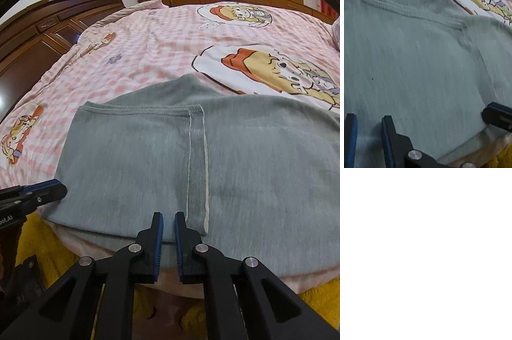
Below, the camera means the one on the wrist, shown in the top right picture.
1. I want to know how far the spot at (411, 52) is from the camera. Round it.
17 centimetres
2. What is the range offset of the spot at (454, 23) behind the spot at (447, 164)? Round it.
7 centimetres
3. What's the camera's distance to the spot at (399, 155)? Round it.
8 centimetres
4. Let me know the depth of the spot at (463, 127). Round it.
18 centimetres
5. What's the depth to the spot at (432, 150)? Round it.
15 centimetres
6. Give an estimate of the distance between the spot at (411, 52) and the spot at (432, 150). Round it.
9 centimetres
7. How far does the spot at (375, 32) lie from the point of view of this shot? Round it.
15 centimetres
